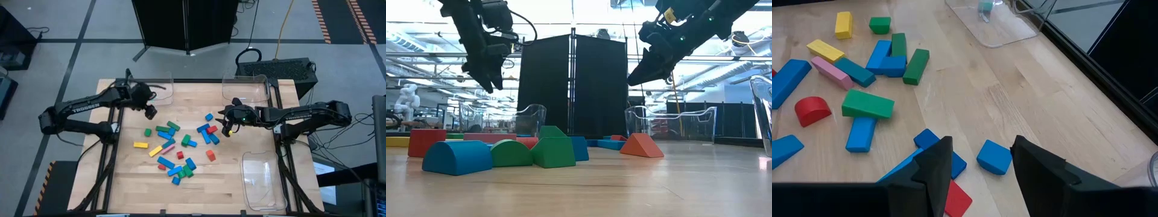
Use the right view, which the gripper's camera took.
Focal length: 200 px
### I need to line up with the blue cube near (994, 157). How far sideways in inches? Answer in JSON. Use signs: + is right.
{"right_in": 0.9}

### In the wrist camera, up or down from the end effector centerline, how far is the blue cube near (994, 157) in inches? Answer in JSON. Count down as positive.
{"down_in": 3.1}

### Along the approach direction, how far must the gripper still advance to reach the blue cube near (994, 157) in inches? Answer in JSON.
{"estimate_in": 4.1}

